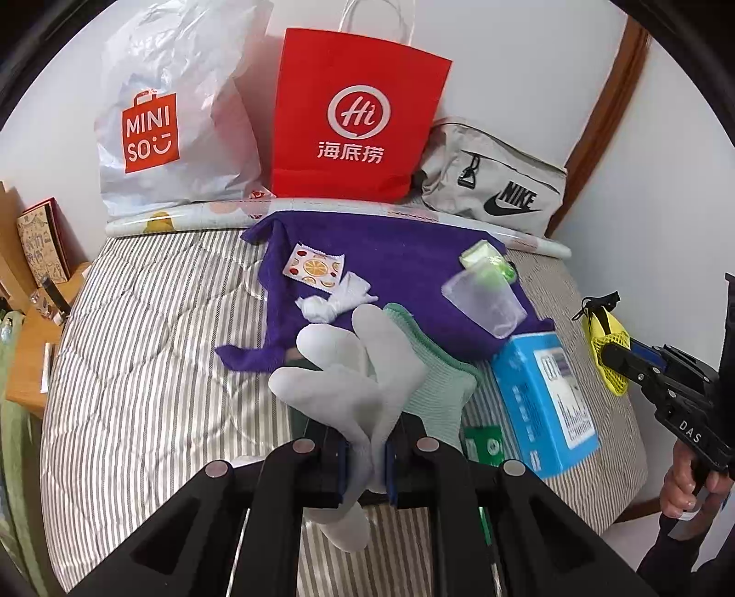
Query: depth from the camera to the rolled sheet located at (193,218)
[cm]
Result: 30.7 cm
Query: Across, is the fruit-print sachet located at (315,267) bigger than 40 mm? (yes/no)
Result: yes
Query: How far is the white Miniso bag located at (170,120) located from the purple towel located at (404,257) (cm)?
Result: 35.8 cm
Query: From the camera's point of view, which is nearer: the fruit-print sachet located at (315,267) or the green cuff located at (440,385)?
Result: the green cuff
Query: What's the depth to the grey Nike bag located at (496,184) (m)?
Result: 0.411 m
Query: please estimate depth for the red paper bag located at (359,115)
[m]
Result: 0.313 m
